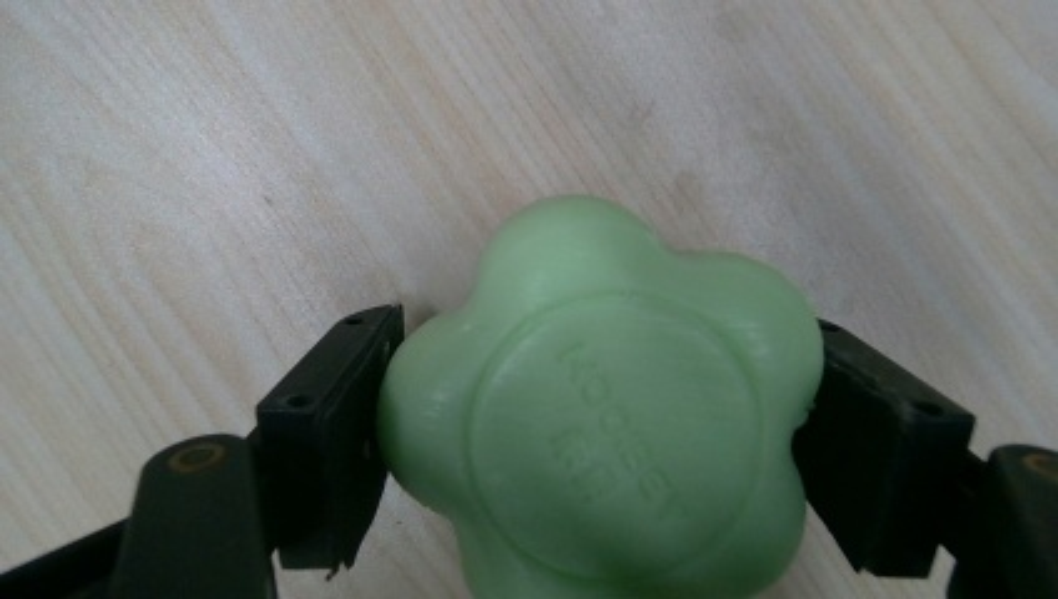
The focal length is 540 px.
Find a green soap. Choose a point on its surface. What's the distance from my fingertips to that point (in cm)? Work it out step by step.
Where the fingertips would meet: at (571, 330), depth: about 11.2 cm
Green soap: at (592, 408), depth: about 7.1 cm
Ahead = object depth - fingertip depth = 7.1 - 11.2 = -4.1 cm
Right of the fingertips: about 0.0 cm
Down from the fingertips: about 0.8 cm
Total distance = sqrt(ahead^2 + right^2 + down^2) = sqrt((-4.1)^2 + 0.0^2 + 0.8^2) = 4.2 cm
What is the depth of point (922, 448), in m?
0.06
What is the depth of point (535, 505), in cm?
7.2
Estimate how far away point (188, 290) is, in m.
0.10
